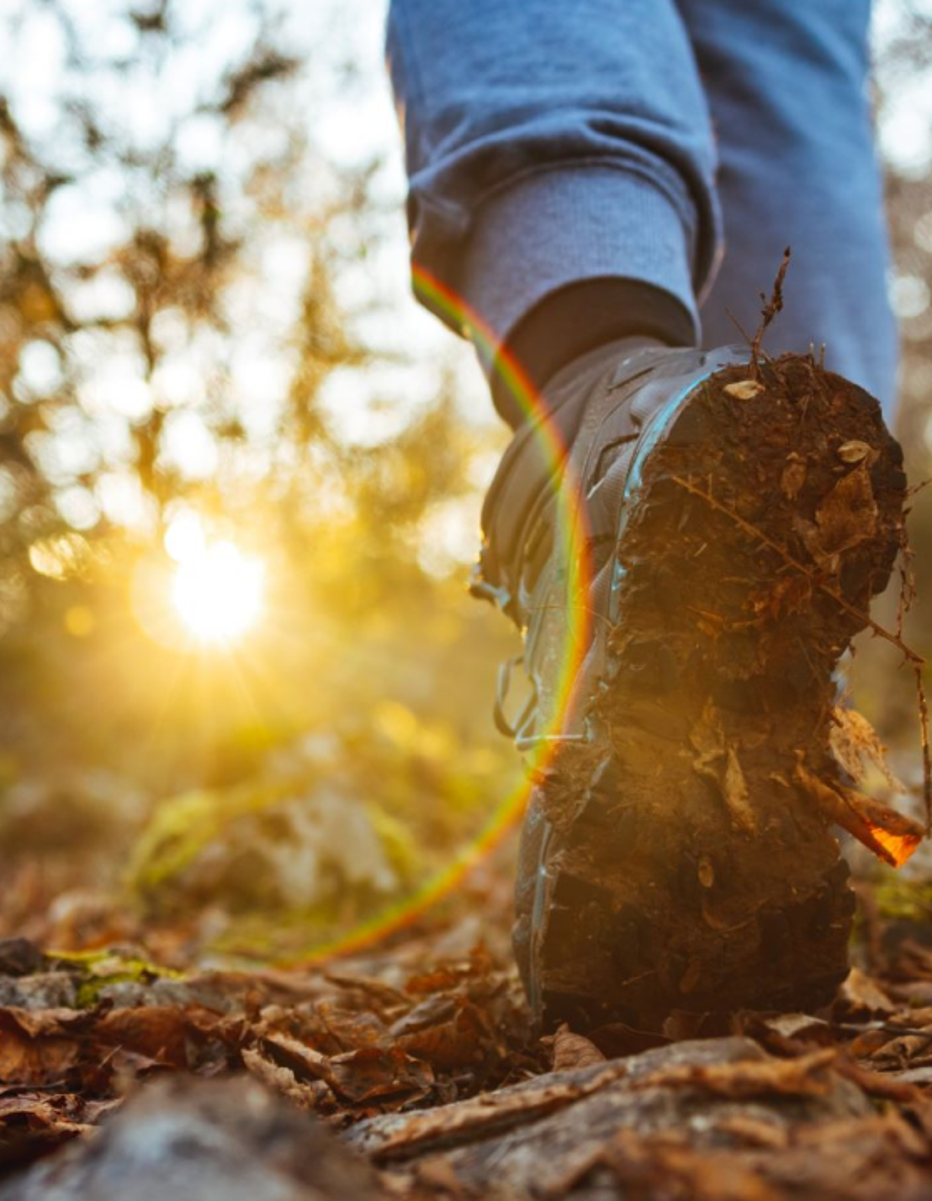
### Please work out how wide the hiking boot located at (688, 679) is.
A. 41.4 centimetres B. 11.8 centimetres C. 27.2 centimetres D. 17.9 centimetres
B

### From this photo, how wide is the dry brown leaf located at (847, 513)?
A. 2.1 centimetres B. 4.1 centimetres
A

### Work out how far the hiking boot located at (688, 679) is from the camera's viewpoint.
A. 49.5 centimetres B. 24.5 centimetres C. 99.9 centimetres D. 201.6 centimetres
A

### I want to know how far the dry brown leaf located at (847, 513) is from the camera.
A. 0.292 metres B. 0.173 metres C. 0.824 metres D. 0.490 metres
D

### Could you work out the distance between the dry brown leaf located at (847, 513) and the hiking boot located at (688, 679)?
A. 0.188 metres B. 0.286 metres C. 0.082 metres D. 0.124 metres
C

